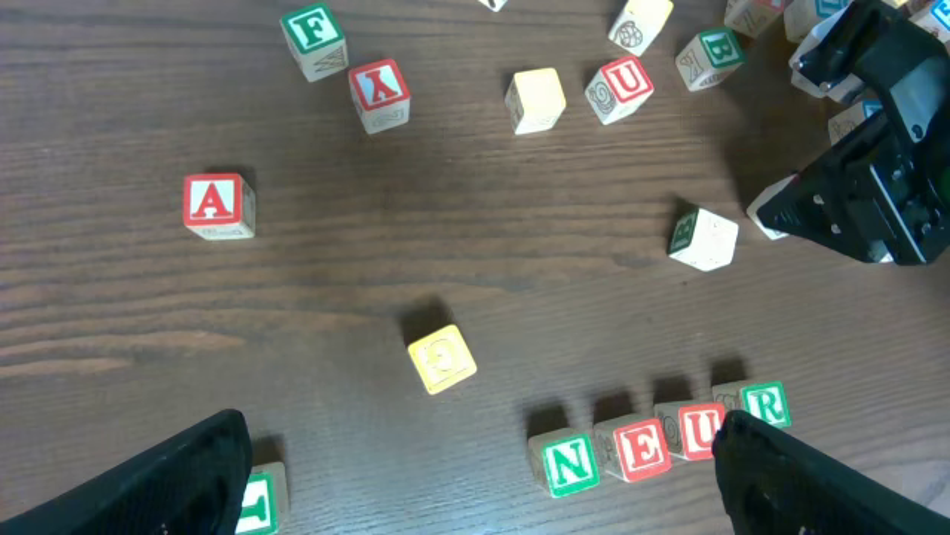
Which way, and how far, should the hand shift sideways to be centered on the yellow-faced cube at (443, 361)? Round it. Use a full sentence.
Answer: The sideways correction needed to align the end effector with the yellow-faced cube at (443, 361) is 2 cm to the left.
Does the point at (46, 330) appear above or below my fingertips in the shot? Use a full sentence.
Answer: In the shot, the point at (46, 330) is above the fingertips.
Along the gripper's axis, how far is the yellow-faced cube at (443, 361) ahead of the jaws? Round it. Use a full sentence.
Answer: Looking down the gripper's axis, the fingertips are behind the yellow-faced cube at (443, 361) by 15 cm.
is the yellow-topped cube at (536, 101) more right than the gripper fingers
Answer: yes
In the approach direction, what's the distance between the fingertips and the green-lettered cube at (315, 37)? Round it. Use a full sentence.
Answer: The approach depth from the fingertips to the green-lettered cube at (315, 37) is about 26 cm.
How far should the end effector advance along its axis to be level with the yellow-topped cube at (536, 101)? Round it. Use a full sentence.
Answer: The remaining forward travel before the fingers are even with the yellow-topped cube at (536, 101) is 25 cm.
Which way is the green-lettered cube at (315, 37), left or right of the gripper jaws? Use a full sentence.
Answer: In this image, the green-lettered cube at (315, 37) sits on the gripper's left.
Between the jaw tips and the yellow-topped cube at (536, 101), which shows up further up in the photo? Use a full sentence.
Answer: The yellow-topped cube at (536, 101) is further up in the photo.
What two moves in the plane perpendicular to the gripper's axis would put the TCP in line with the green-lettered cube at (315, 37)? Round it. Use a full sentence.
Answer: The sideways and vertical offset from the gripper's axis to the green-lettered cube at (315, 37) is 10 cm to the left and 7 cm up.
